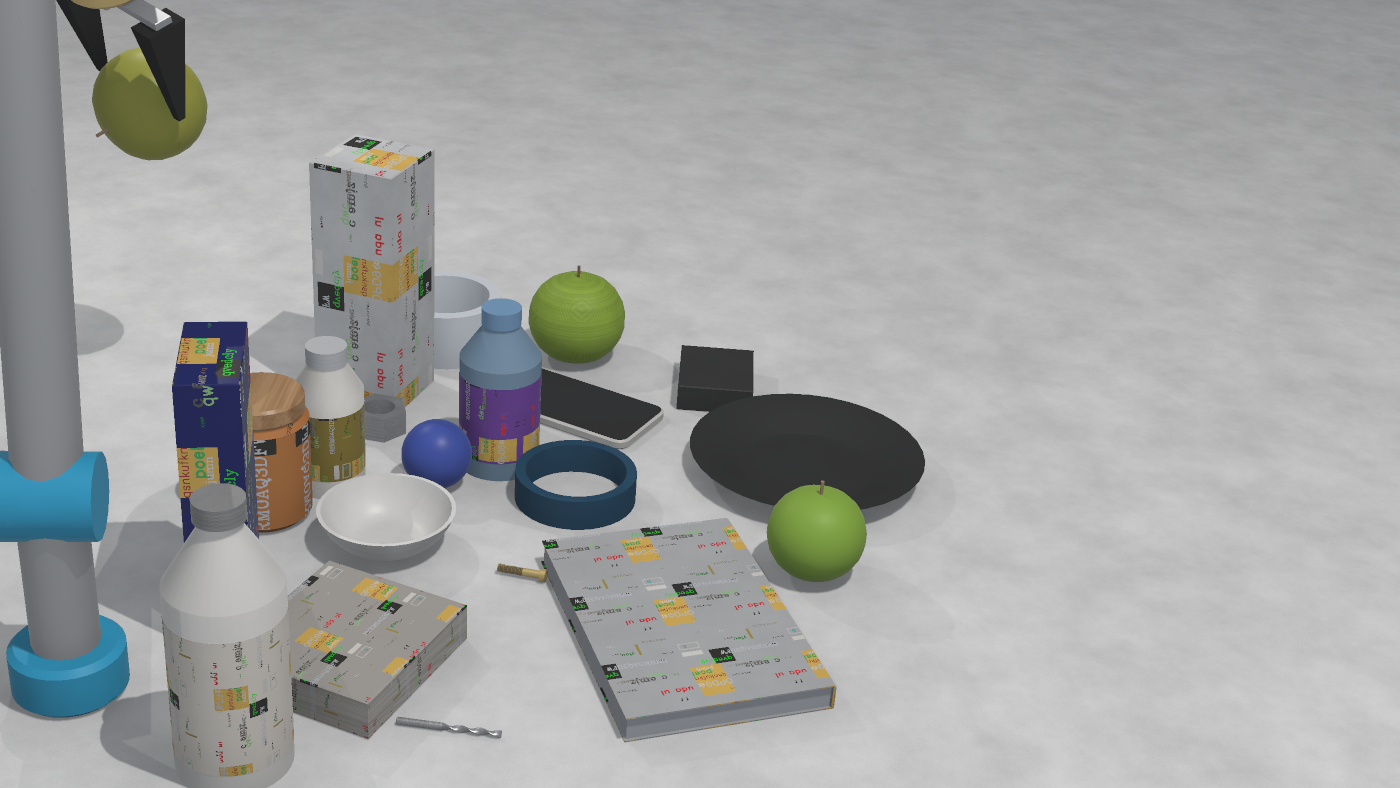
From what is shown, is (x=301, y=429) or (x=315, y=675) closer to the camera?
(x=315, y=675)

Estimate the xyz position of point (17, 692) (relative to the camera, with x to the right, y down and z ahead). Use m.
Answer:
(-0.413, 0.181, 1.084)

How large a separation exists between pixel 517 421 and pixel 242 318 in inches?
14.34

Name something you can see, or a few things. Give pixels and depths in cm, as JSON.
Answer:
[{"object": "bolt", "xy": [524, 572], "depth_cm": 124.9}, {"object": "plate", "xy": [806, 449], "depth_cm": 143.5}]

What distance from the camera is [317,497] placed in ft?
4.350

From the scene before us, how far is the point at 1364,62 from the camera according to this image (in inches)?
99.99

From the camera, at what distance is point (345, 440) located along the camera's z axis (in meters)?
1.309

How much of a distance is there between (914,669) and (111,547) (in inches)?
22.15

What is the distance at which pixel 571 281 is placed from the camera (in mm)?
1516

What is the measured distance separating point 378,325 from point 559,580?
0.297 meters

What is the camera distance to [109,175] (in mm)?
1847

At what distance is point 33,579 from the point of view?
3.460 ft

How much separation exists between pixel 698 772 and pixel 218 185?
39.74 inches

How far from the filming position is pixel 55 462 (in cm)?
102.5

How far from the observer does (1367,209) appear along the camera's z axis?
2019 mm

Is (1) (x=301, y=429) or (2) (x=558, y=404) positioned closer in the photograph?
(1) (x=301, y=429)

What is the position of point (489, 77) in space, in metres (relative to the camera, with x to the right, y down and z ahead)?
(-0.260, -0.391, 2.210)

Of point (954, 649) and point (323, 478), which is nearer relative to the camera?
point (954, 649)
